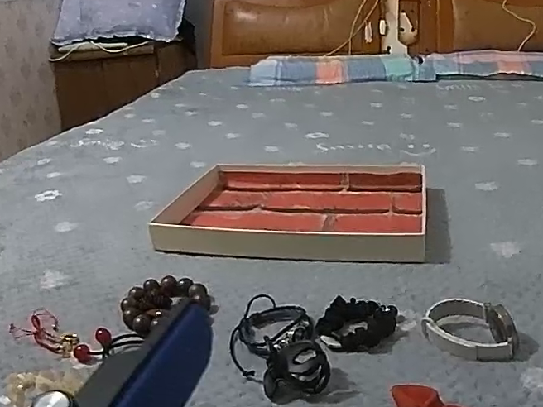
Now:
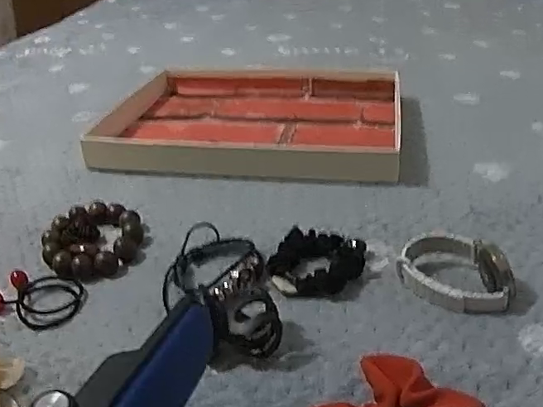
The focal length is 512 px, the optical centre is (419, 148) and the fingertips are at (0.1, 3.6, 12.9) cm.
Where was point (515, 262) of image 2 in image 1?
[520, 321]
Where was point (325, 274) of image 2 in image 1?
[363, 331]
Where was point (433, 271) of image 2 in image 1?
[452, 329]
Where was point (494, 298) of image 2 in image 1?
[500, 346]
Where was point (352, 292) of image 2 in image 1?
[385, 346]
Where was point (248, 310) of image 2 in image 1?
[301, 357]
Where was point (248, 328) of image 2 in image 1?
[301, 371]
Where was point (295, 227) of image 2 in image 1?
[339, 296]
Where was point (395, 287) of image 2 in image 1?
[420, 343]
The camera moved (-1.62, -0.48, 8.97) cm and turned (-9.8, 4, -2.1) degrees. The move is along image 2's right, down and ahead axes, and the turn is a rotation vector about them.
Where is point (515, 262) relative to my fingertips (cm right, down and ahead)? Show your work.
Match in image 1: (520, 321)
Lens distortion: too large to triangulate
Depth by eye ≈ 37.8 cm
Right of the camera ≈ 7.3 cm
Down from the camera ≈ 8.7 cm
From the fingertips = (right, down, depth) − fingertips = (7.3, 8.7, 37.8) − (0.1, 3.6, 12.9) = (7.2, 5.1, 24.9) cm
Between the fingers? no
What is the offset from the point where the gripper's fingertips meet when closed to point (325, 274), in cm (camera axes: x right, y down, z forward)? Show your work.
Match in image 1: (363, 331)
Lens distortion: too large to triangulate
Depth by eye ≈ 33.5 cm
Right of the camera ≈ -6.4 cm
Down from the camera ≈ 8.5 cm
From the fingertips = (right, down, depth) − fingertips = (-6.4, 8.5, 33.5) − (0.1, 3.6, 12.9) = (-6.5, 4.9, 20.6) cm
Between the fingers? no
